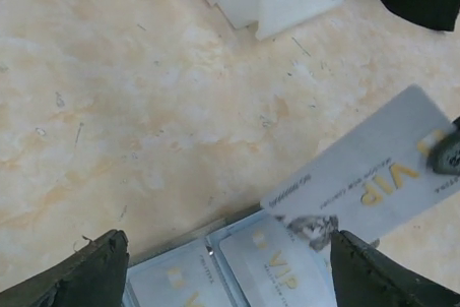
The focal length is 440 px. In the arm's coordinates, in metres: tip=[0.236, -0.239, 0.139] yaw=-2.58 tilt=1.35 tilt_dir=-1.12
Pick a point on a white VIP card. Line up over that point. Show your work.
White VIP card: pixel (180, 292)
Where the gripper would land: (138, 301)
Error right in the image ≈ 0.024 m
Error up in the image ≈ 0.008 m
Image right, in the arm's axes = (cos(yaw), sin(yaw)) = (cos(-2.58), sin(-2.58)) = (-0.846, -0.533)
Image up, in the arm's axes = (-sin(yaw), cos(yaw)) = (0.533, -0.846)
Move = error right × image right + error up × image up = 0.024 × (-0.846, -0.533) + 0.008 × (0.533, -0.846) = (-0.016, -0.020) m
Goal = tip + move = (0.236, -0.239) + (-0.016, -0.020) = (0.220, -0.259) m
Distance to move = √((-0.016)² + (-0.020)²) = 0.026 m
Lined up to begin with (within 0.02 m)? 0.026 ≥ 0.02, so no
